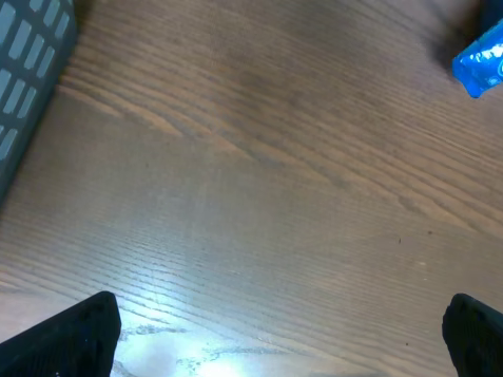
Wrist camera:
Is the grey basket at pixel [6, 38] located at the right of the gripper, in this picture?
no
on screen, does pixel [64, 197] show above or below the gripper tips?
In the camera image, pixel [64, 197] is above the gripper tips.
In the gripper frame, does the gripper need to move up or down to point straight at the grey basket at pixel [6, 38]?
Move up.
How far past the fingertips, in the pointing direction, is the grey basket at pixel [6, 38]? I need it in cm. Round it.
It's 17 cm.
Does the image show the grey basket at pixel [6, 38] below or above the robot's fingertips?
In the image, the grey basket at pixel [6, 38] is above the robot's fingertips.
